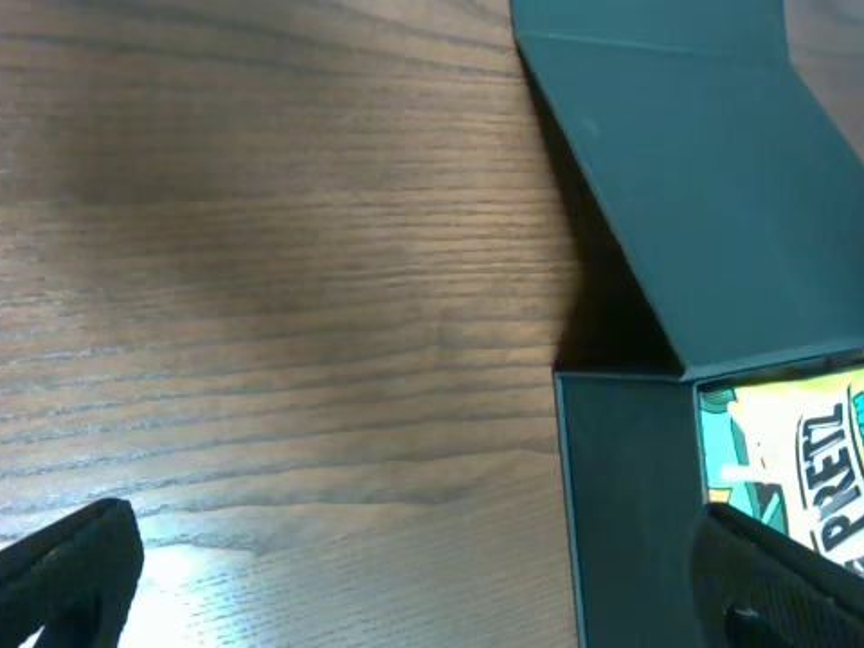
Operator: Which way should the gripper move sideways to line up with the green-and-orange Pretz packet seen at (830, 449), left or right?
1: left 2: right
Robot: 2
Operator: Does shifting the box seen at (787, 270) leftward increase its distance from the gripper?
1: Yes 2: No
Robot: 2
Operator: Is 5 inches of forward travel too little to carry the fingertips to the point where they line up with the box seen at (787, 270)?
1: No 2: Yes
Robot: 2
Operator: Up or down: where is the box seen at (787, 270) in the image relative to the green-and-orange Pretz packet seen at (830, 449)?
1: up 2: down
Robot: 1
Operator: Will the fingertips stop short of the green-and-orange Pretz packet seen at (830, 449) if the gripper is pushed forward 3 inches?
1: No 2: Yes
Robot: 2
